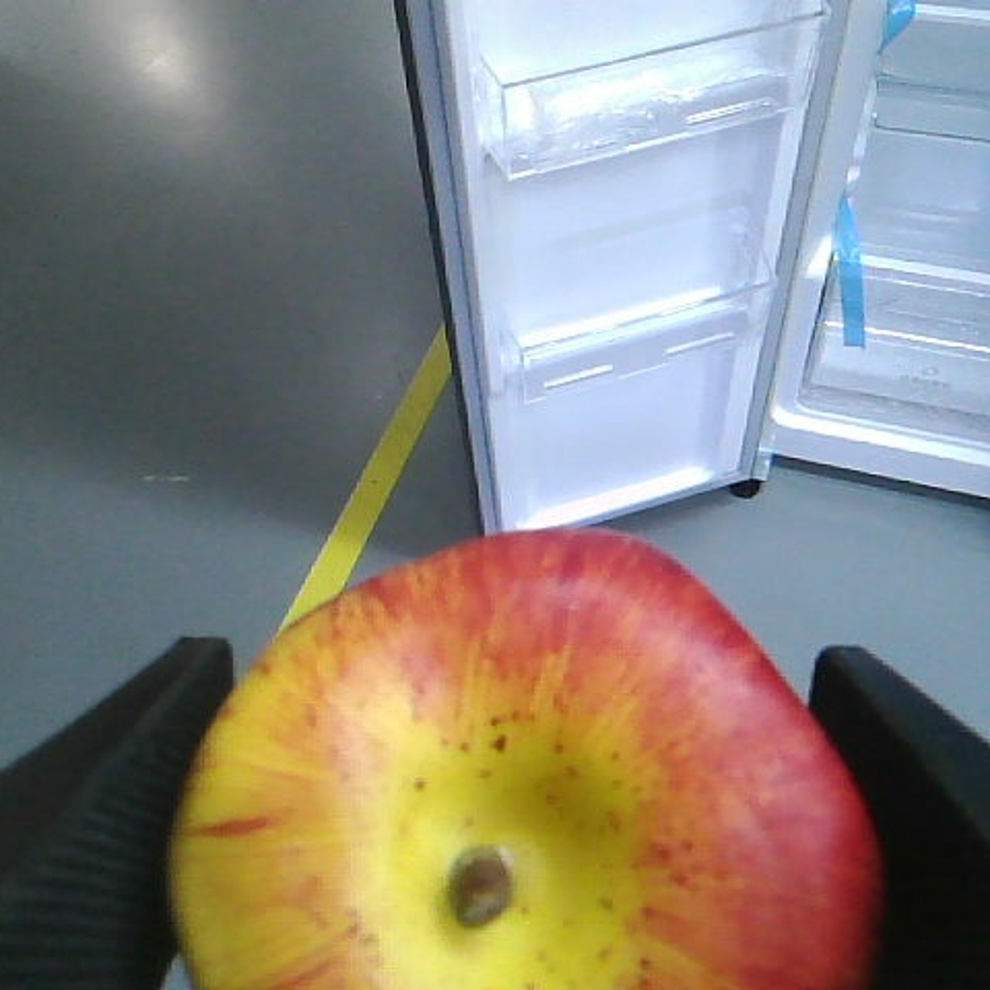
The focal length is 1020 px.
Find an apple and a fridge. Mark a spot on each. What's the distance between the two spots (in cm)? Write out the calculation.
Apple: at (518, 768), depth ~ 9.6 cm
Fridge: at (743, 145), depth ~ 94.7 cm
Gap across the image ~ 38.1 cm
Depth gap = 94.7 - 9.6 = 85.1 cm
Total distance = sqrt(gap across the image**2 + depth gap**2) = sqrt(38.1**2 + 85.1**2) = 93.2 cm
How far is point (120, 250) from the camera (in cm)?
188.0
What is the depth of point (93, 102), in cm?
220.1
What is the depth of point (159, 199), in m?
1.971
